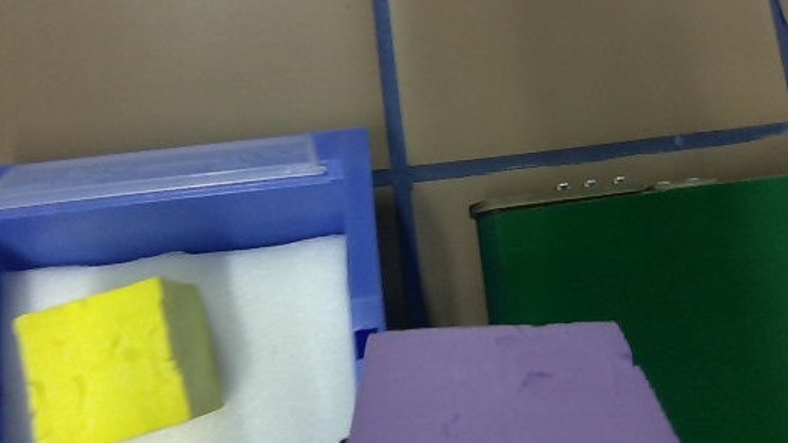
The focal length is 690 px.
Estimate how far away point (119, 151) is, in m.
0.388
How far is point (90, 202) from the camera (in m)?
0.315
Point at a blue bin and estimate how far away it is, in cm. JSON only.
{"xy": [259, 208], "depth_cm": 33.2}
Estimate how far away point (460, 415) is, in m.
0.133
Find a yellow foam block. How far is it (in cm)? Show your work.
Pixel: (119, 359)
Opposite edges: (95, 296), (136, 435)
Apparent size = √((136 − 95)² + (435 − 296)²) = 145 px
True size ≈ 5.8 cm
Distance from the camera = focal length × true size / apparent size = 690 × 5.8 / 145 = 27.6 cm
